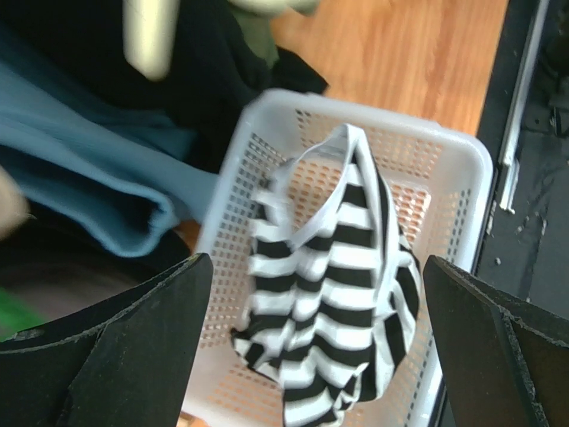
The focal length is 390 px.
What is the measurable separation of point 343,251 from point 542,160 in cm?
29.1

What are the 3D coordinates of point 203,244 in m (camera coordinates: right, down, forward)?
(-0.083, 0.032, 0.408)

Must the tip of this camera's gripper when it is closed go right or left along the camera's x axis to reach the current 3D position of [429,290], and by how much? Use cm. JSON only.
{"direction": "right", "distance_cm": 4.0}

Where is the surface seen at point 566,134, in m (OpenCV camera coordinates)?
(0.344, -0.097, 0.436)

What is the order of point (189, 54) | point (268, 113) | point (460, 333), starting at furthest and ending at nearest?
1. point (268, 113)
2. point (189, 54)
3. point (460, 333)

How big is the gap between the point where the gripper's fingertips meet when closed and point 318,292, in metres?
0.23

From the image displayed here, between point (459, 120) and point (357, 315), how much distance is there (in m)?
0.29

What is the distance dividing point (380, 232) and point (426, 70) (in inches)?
10.35

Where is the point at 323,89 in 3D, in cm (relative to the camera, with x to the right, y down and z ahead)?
(5.2, -16.3, 50.3)

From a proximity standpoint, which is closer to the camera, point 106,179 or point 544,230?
point 106,179

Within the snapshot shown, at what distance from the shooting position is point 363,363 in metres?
0.36

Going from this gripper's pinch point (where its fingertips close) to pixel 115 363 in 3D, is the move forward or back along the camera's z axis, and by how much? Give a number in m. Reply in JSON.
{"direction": "back", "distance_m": 0.066}

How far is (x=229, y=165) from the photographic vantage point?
1.367ft

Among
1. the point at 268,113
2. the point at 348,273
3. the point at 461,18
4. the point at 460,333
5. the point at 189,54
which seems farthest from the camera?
the point at 461,18

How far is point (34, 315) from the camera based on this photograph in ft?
0.43

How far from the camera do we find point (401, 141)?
404 mm

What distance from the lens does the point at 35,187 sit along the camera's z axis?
186mm

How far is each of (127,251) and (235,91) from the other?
18.0 cm

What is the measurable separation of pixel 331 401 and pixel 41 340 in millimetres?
344

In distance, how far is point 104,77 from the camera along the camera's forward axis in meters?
0.40

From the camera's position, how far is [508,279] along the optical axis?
433mm

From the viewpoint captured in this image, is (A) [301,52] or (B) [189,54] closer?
(B) [189,54]

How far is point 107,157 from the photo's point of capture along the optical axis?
222 millimetres

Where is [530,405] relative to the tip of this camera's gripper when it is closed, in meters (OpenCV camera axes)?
(0.035, 0.017, -0.079)

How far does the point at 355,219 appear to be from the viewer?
36.0 centimetres

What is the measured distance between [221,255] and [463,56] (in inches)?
15.73

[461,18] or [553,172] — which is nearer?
[553,172]
